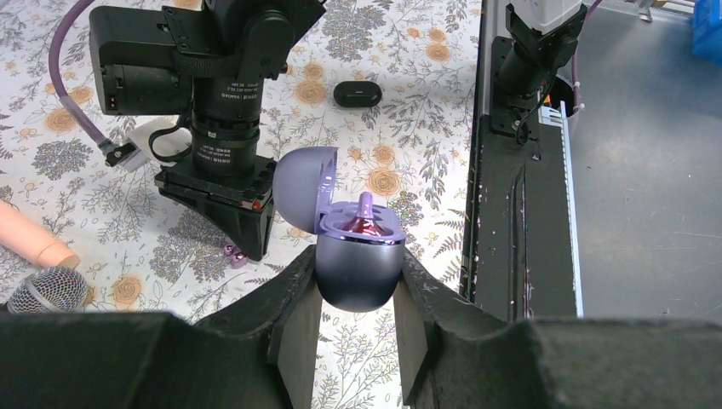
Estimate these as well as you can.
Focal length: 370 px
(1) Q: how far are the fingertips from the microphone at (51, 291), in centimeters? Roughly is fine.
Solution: About 33 centimetres.
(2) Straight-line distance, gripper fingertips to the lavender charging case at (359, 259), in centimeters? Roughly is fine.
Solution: About 5 centimetres.
